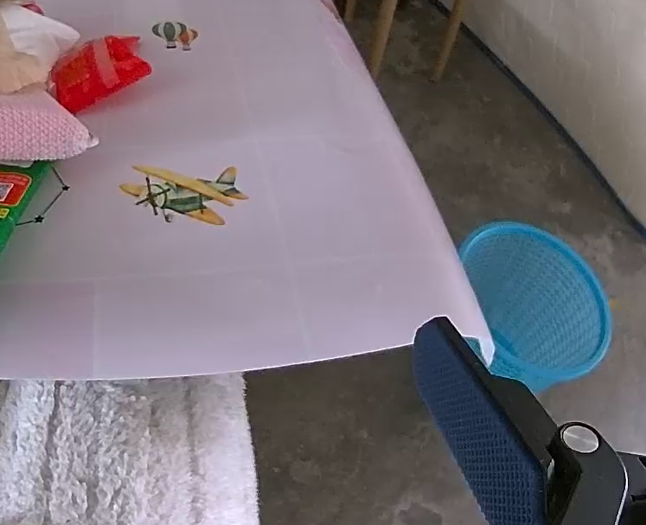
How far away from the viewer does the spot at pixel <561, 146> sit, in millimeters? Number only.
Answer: 1298
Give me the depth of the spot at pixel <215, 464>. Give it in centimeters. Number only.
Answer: 28
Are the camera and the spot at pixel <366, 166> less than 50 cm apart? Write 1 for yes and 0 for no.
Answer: 1
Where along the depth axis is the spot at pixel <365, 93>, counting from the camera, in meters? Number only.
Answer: 0.40
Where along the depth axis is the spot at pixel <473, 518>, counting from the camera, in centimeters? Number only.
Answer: 68
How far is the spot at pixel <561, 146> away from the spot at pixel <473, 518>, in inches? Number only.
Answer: 39
